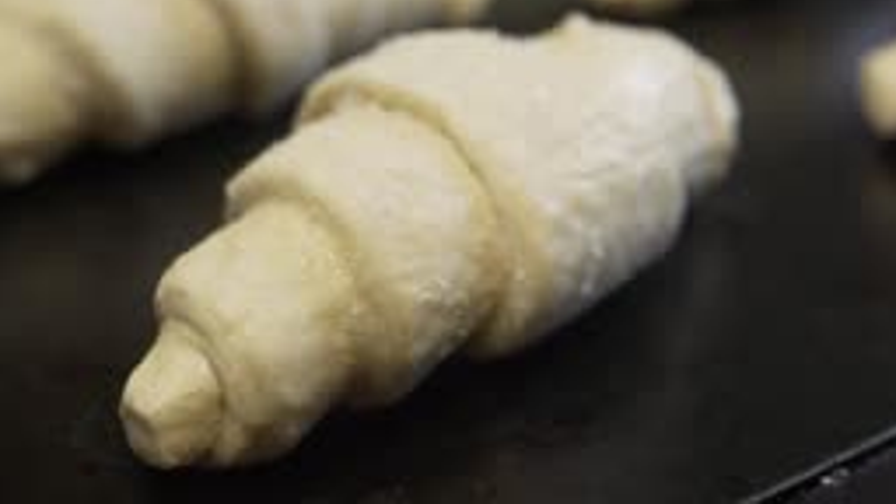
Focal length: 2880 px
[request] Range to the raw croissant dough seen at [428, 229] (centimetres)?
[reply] I'd estimate 45.9 cm.
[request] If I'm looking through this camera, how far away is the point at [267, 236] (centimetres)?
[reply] Somewhere near 45.3 cm.
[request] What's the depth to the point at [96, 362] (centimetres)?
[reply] Somewhere near 47.3 cm.
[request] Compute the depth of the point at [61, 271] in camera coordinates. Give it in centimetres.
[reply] It's 49.9 cm away.
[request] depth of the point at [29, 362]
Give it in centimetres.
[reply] About 47.1 cm from the camera.
